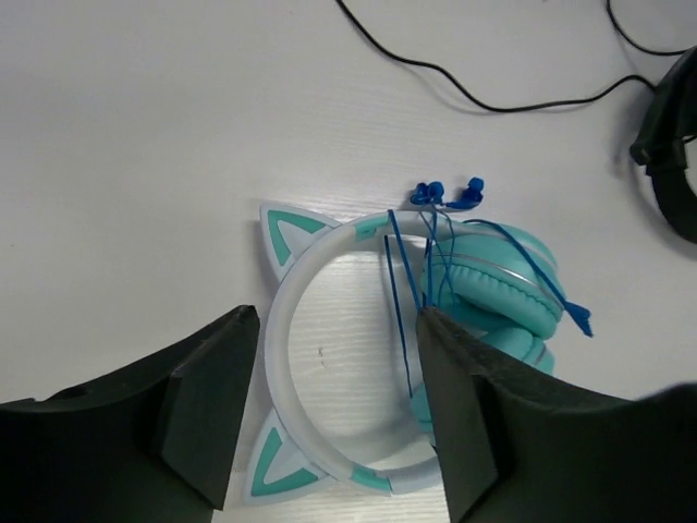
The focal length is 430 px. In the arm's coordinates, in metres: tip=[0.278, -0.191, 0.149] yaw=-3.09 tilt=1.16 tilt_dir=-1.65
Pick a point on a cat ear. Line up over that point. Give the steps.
Cat ear: at (291, 229)
Going straight down, the gripper lands at: (290, 342)
Gap right in the image ≈ -0.002 m
Gap up in the image ≈ 0.069 m
Image right, in the arm's axes = (cos(yaw), sin(yaw)) = (cos(-3.09), sin(-3.09)) = (-0.999, -0.052)
Image up, in the arm's axes = (-sin(yaw), cos(yaw)) = (0.052, -0.999)
Move = gap right · image right + gap up · image up = -0.002 · (-0.999, -0.052) + 0.069 · (0.052, -0.999) = (0.006, -0.069) m
Goal = tip + move = (0.278, -0.191) + (0.006, -0.069) = (0.284, -0.260) m
Length of the move = √(0.006² + (-0.069)²) = 0.069 m
Lined up already (within 0.02 m)? 0.069 ≥ 0.02, so no
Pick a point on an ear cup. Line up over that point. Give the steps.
Ear cup: at (497, 293)
Going straight down, the gripper lands at: (290, 342)
Gap right in the image ≈ 0.107 m
Gap up in the image ≈ 0.023 m
Image right, in the arm's axes = (cos(yaw), sin(yaw)) = (cos(-3.09), sin(-3.09)) = (-0.999, -0.052)
Image up, in the arm's axes = (-sin(yaw), cos(yaw)) = (0.052, -0.999)
Move = gap right · image right + gap up · image up = 0.107 · (-0.999, -0.052) + 0.023 · (0.052, -0.999) = (-0.106, -0.029) m
Goal = tip + move = (0.278, -0.191) + (-0.106, -0.029) = (0.172, -0.220) m
Length of the move = √((-0.106)² + (-0.029)²) = 0.110 m
Lined up already (within 0.02 m)? 0.110 ≥ 0.02, so no
